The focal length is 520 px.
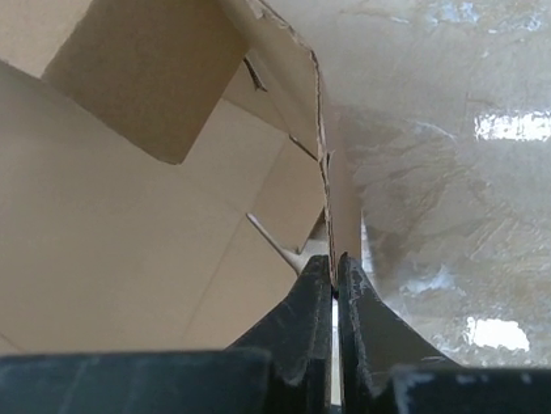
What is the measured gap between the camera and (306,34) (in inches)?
12.51

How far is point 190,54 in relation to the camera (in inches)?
7.30

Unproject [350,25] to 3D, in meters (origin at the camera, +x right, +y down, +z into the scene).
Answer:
(0.045, -0.108, 0.303)

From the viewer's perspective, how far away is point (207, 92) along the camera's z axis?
0.661ft

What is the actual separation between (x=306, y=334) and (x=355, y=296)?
0.022 m

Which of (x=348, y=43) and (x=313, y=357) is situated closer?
(x=313, y=357)

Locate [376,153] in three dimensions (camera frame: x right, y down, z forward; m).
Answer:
(0.058, -0.031, 0.293)

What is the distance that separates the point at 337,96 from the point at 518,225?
12.9 centimetres

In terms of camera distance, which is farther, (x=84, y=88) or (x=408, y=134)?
(x=408, y=134)

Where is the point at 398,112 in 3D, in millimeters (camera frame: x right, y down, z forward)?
(70, -54, 287)

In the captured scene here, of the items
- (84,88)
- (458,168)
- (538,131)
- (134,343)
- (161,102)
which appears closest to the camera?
(84,88)

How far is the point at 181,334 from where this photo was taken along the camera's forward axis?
0.364 m

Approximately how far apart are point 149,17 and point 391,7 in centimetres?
17.3

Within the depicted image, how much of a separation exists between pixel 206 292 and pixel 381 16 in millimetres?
209

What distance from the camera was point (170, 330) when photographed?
369 mm

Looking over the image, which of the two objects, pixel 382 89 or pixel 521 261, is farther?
pixel 382 89

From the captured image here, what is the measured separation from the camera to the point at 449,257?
271 millimetres

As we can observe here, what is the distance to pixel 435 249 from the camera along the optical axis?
0.275 m

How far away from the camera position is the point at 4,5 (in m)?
0.159

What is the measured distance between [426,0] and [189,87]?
0.530ft

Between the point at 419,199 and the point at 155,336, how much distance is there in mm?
212

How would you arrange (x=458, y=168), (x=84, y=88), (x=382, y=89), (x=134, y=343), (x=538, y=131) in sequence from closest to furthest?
(x=84, y=88) → (x=538, y=131) → (x=458, y=168) → (x=382, y=89) → (x=134, y=343)

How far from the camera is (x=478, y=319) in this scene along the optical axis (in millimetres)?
263
